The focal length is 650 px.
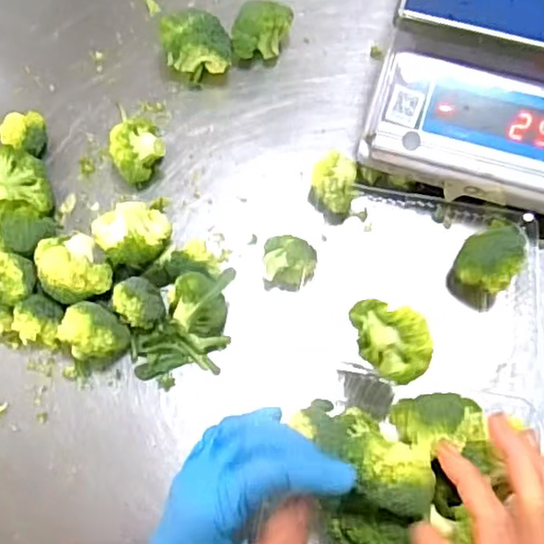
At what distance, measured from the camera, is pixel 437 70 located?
50.7cm

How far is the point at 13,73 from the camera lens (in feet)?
1.976

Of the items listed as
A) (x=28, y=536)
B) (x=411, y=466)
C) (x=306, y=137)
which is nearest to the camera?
(x=411, y=466)

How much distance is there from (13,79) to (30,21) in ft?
0.224

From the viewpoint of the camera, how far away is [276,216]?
547mm

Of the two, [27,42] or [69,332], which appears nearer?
[69,332]

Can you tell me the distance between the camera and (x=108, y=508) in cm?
46.8

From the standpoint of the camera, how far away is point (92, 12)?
630 mm

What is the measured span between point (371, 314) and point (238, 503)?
15.7cm

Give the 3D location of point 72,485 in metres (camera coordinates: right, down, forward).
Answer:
(-0.144, 0.154, 0.475)

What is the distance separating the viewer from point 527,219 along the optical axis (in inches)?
20.01

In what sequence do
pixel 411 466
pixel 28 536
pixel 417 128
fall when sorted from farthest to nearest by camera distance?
pixel 417 128
pixel 28 536
pixel 411 466

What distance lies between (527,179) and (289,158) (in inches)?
7.73

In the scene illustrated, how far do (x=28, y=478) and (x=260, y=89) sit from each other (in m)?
0.378

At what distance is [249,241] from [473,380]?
8.22 inches

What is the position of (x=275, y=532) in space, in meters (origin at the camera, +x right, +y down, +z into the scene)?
(0.002, 0.142, 0.361)

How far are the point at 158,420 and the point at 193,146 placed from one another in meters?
0.238

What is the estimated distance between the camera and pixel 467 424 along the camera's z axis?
1.363ft

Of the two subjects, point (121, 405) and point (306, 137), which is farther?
point (306, 137)

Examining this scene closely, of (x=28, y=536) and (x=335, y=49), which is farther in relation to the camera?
(x=335, y=49)

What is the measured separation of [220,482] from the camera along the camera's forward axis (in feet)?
1.129

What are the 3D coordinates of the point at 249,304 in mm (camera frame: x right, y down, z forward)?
(-18, 26, 524)

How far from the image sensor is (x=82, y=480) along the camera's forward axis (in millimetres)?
476
